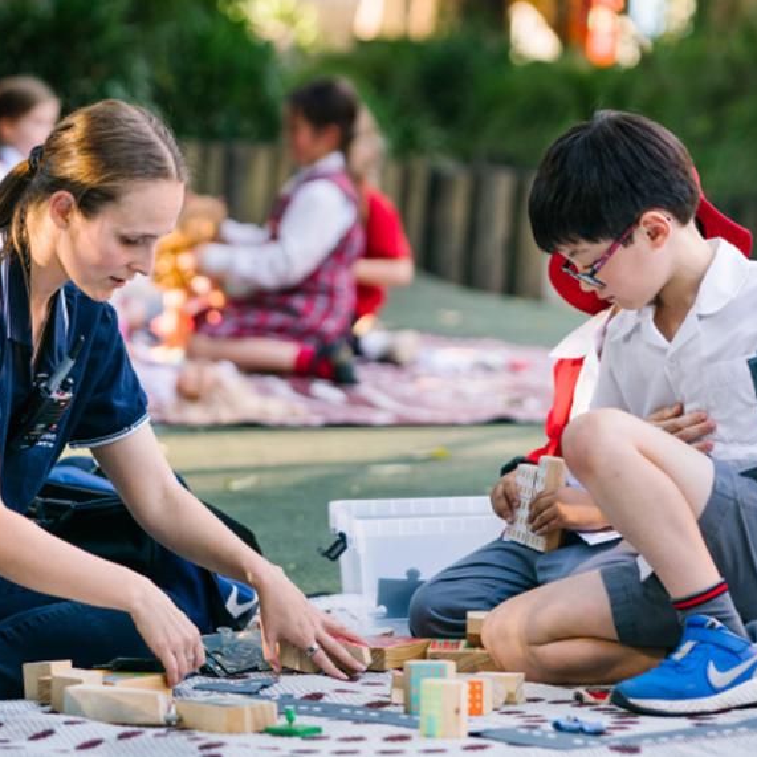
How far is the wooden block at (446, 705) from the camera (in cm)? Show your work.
Opposite edges: (443, 678), (443, 739)
Actual size ≈ 9.0 cm
Size in pixels = 739 - 678 = 61 px
Focal length ≈ 3830 px
Distance from the camera = focal length · actual size / size in pixels = 3830 · 9.0 / 61 = 565.1 cm
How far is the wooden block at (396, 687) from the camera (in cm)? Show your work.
Opposite edges: (397, 669), (397, 704)
Actual size ≈ 5.7 cm
Size in pixels = 704 - 669 = 35 px
Distance from the camera = focal length · actual size / size in pixels = 3830 · 5.7 / 35 = 623.7 cm
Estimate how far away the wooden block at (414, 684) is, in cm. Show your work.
Opposite edges: (417, 659), (417, 715)
Actual size ≈ 8.8 cm
Size in pixels = 715 - 659 = 56 px
Distance from the camera = focal length · actual size / size in pixels = 3830 · 8.8 / 56 = 601.9 cm
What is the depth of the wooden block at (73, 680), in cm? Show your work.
Opposite edges: (50, 708), (101, 671)
Actual size ≈ 10.1 cm
Size in pixels = √((101 - 50)² + (708 - 671)²) = 63 px
Distance from the camera = focal length · actual size / size in pixels = 3830 · 10.1 / 63 = 614.0 cm
